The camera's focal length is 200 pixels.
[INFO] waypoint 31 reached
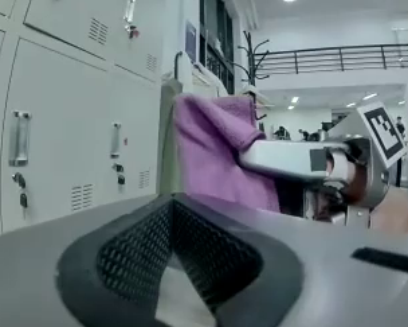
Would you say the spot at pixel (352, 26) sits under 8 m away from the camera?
Yes
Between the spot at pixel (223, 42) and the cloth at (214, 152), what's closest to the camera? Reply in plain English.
It's the cloth at (214, 152).
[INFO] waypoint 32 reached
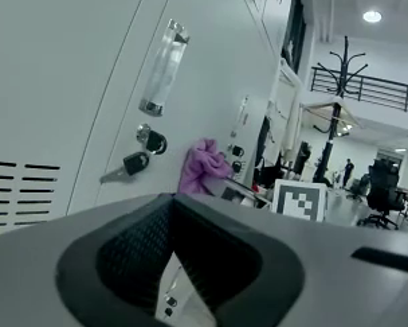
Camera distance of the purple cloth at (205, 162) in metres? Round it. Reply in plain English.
0.32 m, roughly.
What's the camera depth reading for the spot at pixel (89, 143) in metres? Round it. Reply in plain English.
0.16 m or so.
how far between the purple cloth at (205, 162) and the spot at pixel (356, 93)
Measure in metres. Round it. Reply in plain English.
approx 6.62 m
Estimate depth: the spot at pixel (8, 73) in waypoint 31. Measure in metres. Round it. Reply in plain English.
Close to 0.25 m.
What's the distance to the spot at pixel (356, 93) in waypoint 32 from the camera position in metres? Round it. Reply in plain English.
It's 5.00 m away.
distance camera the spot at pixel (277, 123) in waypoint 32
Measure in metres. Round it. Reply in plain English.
That's 1.43 m.
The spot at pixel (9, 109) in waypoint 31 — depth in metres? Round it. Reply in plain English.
The spot at pixel (9, 109) in waypoint 31 sits about 0.27 m away.
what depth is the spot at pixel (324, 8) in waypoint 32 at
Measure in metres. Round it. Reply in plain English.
Approximately 3.84 m.
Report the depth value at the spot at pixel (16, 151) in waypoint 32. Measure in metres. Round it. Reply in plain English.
0.11 m or so.
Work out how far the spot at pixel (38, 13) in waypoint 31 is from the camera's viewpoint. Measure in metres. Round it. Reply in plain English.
I'd estimate 0.25 m.
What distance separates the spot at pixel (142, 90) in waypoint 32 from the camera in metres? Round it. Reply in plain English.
0.19 m, roughly.
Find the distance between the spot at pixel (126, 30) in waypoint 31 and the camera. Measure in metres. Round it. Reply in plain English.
Somewhere near 0.53 m.
